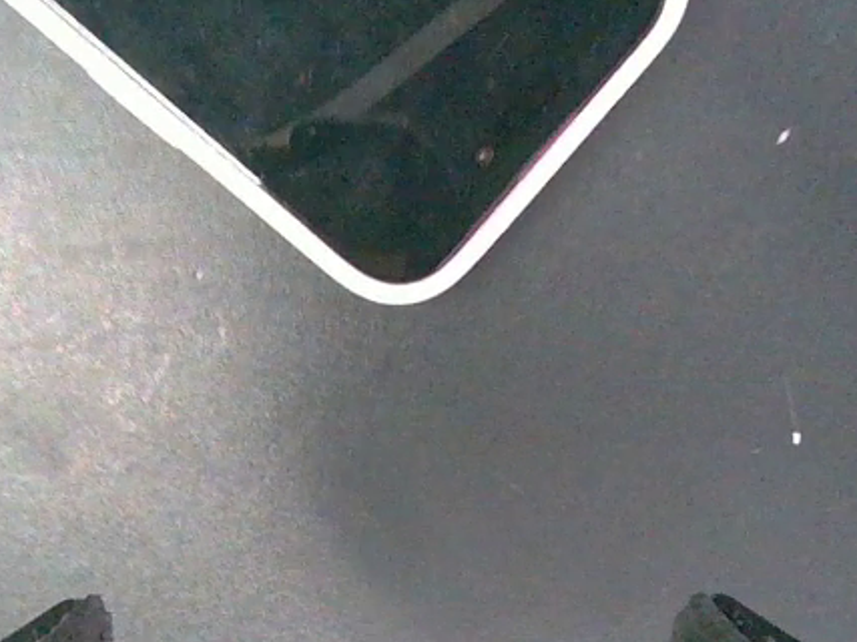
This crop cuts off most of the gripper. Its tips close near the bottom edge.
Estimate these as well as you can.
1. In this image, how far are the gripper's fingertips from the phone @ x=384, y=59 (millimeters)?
Measured from the fingertips, the phone @ x=384, y=59 is 86 millimeters away.
